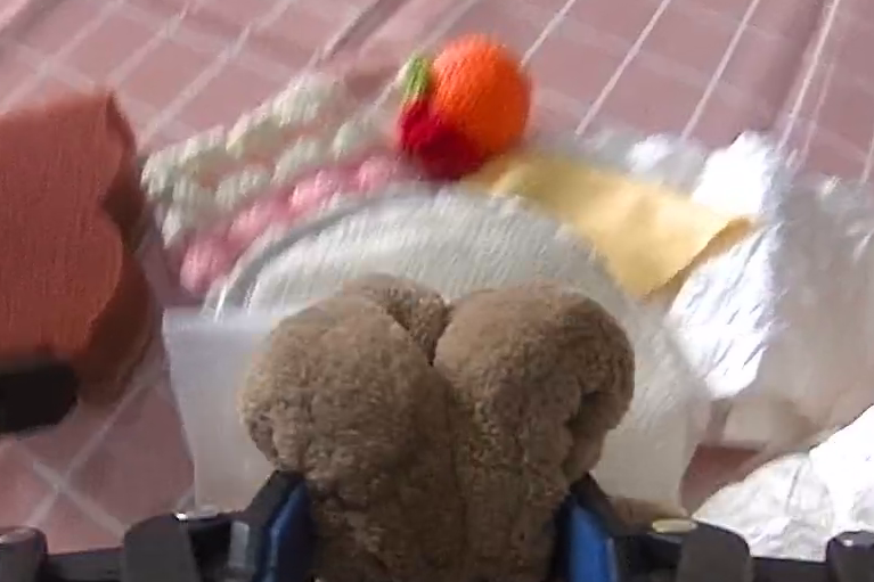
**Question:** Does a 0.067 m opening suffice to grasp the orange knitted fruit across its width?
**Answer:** yep

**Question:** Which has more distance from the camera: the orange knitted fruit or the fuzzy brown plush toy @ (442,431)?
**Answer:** orange knitted fruit

